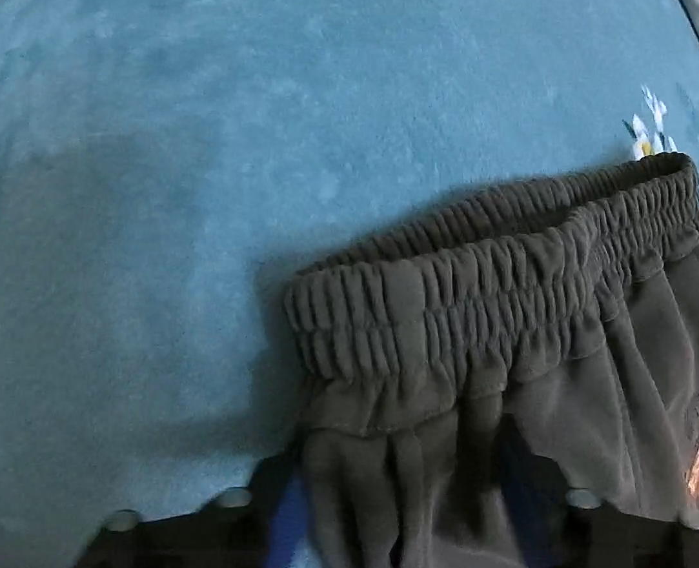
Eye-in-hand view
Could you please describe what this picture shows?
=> A dark grey garment with a gathered elastic waistband lies on a soft blue surface with a small white flower design, with blurry dark gripper fingers at the bottom edge.
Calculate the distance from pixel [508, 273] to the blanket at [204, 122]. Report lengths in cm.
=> 10.8
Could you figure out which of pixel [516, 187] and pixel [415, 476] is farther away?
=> pixel [516, 187]
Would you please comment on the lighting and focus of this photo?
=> Dim lighting, with a blurry foreground.
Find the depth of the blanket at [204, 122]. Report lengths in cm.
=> 11.3
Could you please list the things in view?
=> Grey elastic-waist garment, blue floral fabric, gripper fingers.
